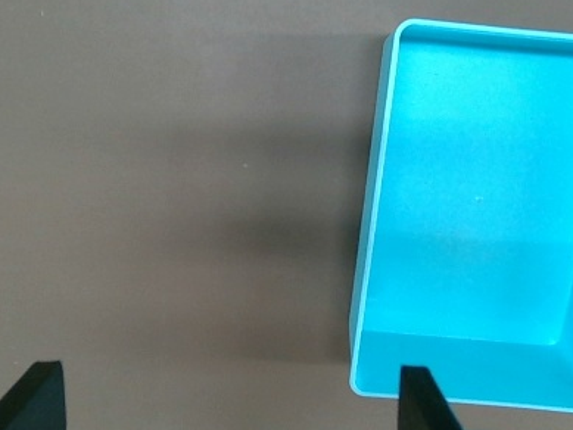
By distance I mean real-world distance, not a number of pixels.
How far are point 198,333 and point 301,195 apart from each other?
0.604 feet

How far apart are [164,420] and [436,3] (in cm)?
51.2

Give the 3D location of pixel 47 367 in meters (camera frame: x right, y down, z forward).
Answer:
(-0.060, 0.038, 0.145)

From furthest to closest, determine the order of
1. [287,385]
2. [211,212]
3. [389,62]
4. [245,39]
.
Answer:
[287,385], [211,212], [245,39], [389,62]

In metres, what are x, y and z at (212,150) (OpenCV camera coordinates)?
(-0.071, -0.062, 0.546)

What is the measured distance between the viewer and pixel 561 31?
51.3 cm

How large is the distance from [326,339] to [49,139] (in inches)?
13.55

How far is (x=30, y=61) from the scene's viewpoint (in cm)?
52.1

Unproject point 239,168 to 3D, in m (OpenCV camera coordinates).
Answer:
(-0.046, -0.045, 0.551)

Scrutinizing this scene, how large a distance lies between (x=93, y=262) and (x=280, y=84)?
0.262 meters

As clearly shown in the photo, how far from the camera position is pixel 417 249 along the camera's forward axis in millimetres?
575

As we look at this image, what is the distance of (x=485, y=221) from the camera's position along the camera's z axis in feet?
1.858

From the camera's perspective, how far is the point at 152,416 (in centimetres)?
63.4

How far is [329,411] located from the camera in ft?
2.071

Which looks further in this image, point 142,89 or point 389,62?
point 142,89

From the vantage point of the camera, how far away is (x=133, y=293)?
1.938 ft

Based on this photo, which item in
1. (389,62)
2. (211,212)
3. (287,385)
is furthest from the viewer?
(287,385)

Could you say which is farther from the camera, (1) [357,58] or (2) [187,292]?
(2) [187,292]

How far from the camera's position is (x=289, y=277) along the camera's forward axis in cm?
58.5

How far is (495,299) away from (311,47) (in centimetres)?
31.5

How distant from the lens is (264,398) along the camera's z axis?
0.627 m

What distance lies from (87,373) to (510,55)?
535 millimetres

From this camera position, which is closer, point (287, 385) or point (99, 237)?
point (99, 237)
